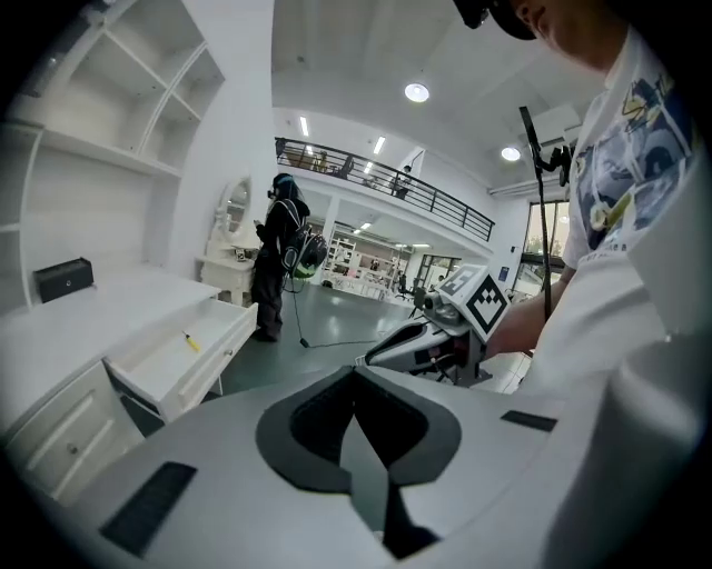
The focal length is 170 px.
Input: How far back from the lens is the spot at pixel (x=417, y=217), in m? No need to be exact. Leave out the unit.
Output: 3.70
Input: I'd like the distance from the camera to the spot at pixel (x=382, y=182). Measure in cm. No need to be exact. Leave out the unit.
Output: 367
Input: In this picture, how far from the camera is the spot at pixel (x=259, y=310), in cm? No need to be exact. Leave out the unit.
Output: 136
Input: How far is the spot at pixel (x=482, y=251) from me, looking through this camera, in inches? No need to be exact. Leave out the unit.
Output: 154
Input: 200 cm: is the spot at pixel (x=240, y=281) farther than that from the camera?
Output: no
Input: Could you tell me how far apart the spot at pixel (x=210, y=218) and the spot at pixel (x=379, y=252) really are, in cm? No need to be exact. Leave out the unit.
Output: 449
